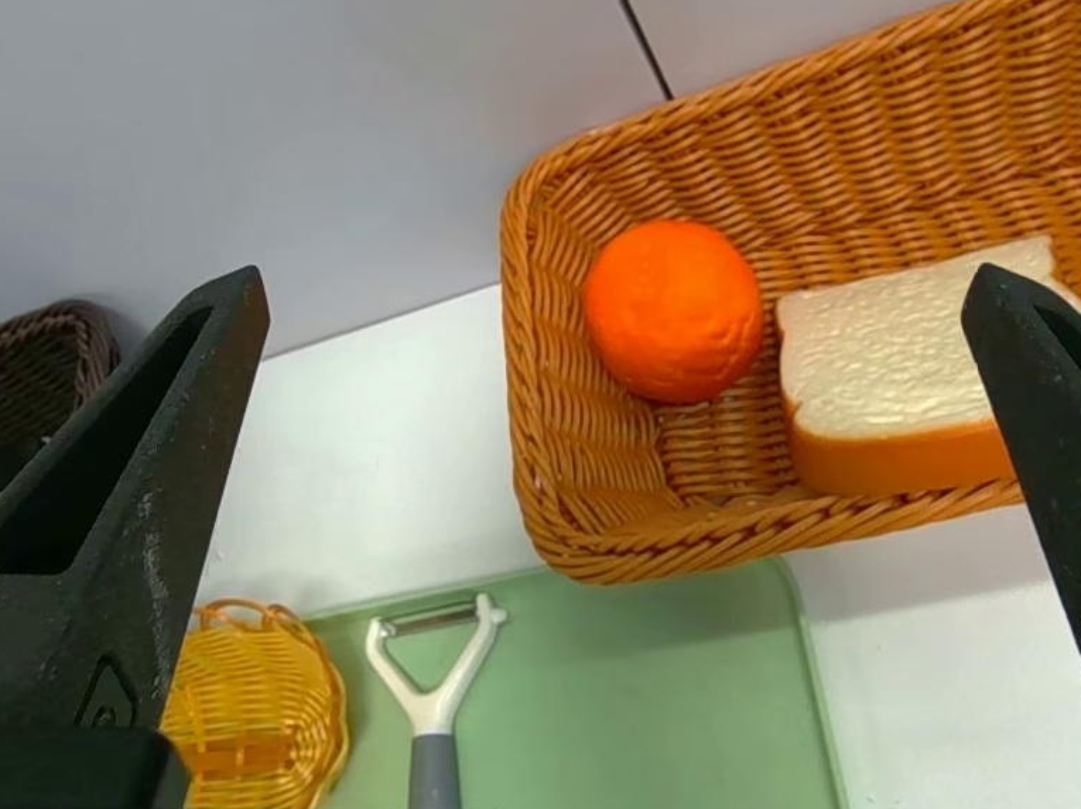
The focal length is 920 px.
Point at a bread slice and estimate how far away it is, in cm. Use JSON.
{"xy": [893, 429], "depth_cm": 27.9}
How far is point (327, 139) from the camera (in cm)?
40.6
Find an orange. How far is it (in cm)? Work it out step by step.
Pixel: (673, 305)
Opposite edges: (674, 220), (674, 403)
Span in the image = 403 − 220 = 183 px
Physical span ≈ 7.5 cm
Depth = focal length × physical span ÷ span in the image = 920 × 7.5 ÷ 183 = 37.7 cm
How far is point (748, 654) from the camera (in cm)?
37.3
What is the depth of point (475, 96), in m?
0.390
